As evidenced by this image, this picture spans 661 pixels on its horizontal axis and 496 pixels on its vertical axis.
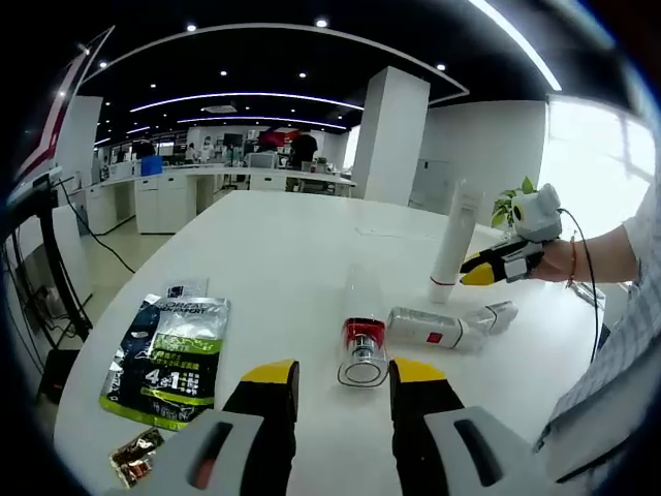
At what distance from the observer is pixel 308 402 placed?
14.1 centimetres

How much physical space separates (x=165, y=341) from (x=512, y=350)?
0.408 metres

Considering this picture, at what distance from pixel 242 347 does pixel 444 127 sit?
143.78 inches

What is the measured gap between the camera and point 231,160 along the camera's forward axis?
4068mm

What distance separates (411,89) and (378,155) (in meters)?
1.083

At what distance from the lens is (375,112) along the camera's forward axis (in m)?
2.270

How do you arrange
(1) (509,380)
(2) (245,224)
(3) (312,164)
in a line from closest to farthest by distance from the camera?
(1) (509,380) → (2) (245,224) → (3) (312,164)

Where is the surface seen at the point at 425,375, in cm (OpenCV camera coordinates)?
(3.9, 5.2, 8.4)

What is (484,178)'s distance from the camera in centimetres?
208.0

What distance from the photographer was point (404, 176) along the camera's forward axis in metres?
2.603

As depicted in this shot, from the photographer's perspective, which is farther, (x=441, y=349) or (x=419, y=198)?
(x=419, y=198)

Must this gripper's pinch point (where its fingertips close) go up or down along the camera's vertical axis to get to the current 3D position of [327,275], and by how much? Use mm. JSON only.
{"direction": "up", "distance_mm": 29}

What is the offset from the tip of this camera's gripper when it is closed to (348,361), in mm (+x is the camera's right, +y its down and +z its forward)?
(9, 25, 28)

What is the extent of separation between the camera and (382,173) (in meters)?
2.532

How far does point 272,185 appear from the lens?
207.5cm

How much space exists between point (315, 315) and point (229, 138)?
5.304 m

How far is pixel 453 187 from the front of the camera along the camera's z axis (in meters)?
2.579

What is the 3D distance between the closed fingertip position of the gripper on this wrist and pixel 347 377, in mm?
51

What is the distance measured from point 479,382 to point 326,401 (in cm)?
15.7

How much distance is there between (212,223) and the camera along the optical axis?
1.522ft

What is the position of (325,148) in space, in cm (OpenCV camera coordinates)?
(-35.5, -279.6, 490.3)

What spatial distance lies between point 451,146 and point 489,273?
3168 mm

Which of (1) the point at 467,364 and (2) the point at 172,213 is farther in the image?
(2) the point at 172,213

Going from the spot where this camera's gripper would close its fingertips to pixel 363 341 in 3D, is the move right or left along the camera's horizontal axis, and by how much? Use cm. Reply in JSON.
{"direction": "right", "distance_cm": 2.1}

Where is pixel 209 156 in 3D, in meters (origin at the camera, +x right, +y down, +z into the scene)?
(-3.046, -2.426, 3.977)

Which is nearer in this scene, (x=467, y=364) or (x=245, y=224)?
(x=467, y=364)

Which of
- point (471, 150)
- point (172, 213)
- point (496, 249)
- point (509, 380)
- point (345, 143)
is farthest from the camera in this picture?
point (345, 143)
